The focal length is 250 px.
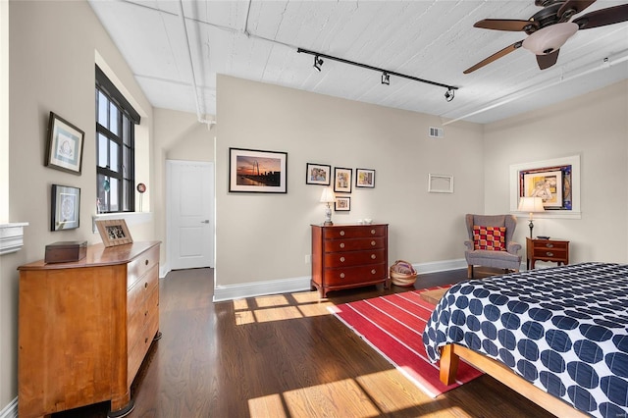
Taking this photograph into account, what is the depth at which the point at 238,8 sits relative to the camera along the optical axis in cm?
218

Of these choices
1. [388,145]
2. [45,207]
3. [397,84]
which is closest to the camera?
[45,207]

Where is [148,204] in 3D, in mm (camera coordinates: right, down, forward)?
(-2623, -70, 4000)

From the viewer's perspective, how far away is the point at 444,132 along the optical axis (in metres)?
4.84

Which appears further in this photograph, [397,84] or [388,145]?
[388,145]

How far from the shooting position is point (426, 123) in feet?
15.4

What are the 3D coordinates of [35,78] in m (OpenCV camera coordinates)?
(-1.68, -0.78, 1.52)

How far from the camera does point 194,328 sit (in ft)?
8.27

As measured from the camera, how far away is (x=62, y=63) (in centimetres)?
179

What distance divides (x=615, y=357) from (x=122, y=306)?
7.68 feet

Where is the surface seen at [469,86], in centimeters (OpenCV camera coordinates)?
(225, -177, 365)

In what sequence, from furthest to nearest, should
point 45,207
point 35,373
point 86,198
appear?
point 86,198 > point 45,207 > point 35,373

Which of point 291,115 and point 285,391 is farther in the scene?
point 291,115

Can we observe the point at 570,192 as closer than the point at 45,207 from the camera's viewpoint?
No

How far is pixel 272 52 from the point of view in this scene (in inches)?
111

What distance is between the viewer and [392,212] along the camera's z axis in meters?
4.41

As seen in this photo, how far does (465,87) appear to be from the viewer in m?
3.68

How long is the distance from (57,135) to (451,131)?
553cm

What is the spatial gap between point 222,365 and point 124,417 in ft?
2.03

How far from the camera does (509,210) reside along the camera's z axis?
477cm

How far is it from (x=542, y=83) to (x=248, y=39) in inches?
156

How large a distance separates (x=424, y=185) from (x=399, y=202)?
0.63 m

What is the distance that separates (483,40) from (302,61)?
1.93 m
